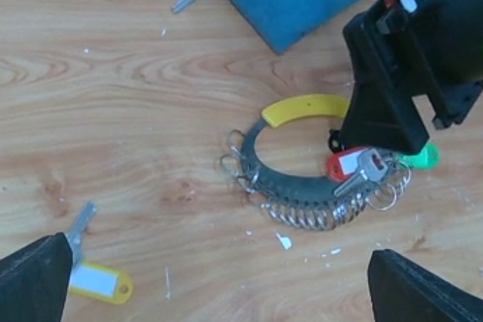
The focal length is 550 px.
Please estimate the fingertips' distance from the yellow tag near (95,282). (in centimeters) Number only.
23.1
